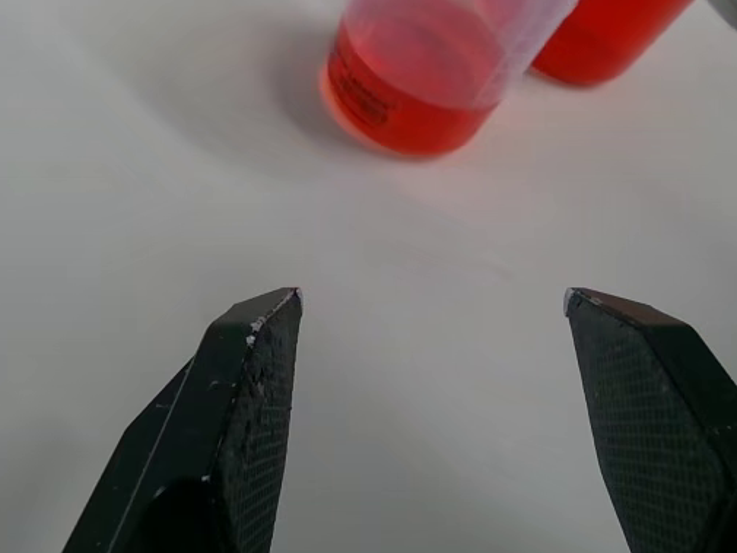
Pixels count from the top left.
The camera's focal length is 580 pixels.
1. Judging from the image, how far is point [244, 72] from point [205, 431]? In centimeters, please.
around 17.7 cm
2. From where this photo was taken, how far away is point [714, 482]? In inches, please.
around 2.3 in
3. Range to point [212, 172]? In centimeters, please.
around 18.8 cm
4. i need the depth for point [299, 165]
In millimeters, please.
around 202 mm
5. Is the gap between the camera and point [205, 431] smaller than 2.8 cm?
no
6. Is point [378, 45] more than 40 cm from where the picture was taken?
no
